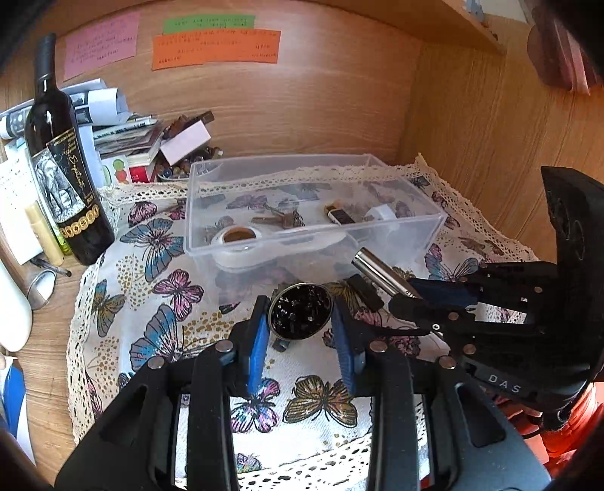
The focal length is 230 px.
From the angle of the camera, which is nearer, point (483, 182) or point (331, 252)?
point (331, 252)

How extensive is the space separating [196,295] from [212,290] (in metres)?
0.033

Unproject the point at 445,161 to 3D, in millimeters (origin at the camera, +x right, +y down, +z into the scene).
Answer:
(288, -166, 383)

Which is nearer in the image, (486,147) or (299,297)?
(299,297)

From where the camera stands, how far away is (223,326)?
6.93 inches

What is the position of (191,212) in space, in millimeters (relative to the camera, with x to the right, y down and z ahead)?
(-89, -25, 170)

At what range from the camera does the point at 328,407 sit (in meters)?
0.136

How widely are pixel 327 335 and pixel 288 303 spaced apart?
9.1cm

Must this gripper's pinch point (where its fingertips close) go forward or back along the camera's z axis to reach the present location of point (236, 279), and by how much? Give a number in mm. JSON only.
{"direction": "forward", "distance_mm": 44}

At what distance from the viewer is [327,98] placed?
14.66 inches

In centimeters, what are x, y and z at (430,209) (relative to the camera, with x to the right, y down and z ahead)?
(14.6, -4.0, 23.5)

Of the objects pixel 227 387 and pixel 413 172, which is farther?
pixel 413 172

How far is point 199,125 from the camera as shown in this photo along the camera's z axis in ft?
0.887

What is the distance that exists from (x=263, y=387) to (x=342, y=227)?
0.442ft

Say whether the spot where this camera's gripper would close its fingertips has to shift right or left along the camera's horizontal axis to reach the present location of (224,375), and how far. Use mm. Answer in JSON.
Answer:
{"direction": "left", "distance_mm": 26}

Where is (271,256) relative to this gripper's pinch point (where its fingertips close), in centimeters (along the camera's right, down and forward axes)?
(-2.2, -2.6, 4.0)

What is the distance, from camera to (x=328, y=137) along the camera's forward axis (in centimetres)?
43.0

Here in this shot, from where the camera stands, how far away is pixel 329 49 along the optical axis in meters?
0.302

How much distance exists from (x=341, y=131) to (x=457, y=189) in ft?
0.863

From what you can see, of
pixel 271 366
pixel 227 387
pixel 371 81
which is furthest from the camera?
pixel 371 81

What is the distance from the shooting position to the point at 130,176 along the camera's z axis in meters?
0.231

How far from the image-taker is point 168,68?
0.769 ft

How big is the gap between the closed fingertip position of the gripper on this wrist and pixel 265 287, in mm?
73

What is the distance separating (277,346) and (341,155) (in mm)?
256

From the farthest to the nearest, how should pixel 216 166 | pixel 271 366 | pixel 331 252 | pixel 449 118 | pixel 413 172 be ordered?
1. pixel 413 172
2. pixel 449 118
3. pixel 216 166
4. pixel 331 252
5. pixel 271 366

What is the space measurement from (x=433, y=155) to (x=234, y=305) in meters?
0.463

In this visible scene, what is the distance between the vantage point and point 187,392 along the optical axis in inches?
2.51
